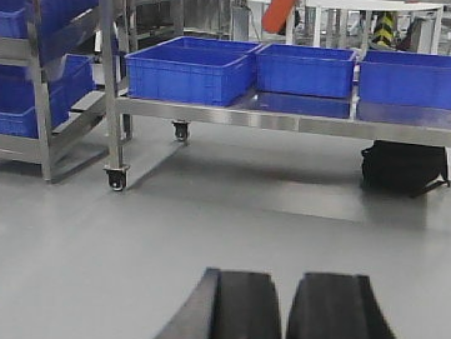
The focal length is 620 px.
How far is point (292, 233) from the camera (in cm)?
227.2
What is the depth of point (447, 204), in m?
2.552
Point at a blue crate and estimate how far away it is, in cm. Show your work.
Pixel: (289, 69)
Edges: (259, 66), (352, 75)
Span in pixels = √((352 − 259)² + (75 − 66)²) = 93 px
Physical span ≈ 37.5 cm
Distance = focal length × physical span / span in pixels = 620 × 37.5 / 93 = 250.0 cm
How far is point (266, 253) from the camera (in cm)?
211.5
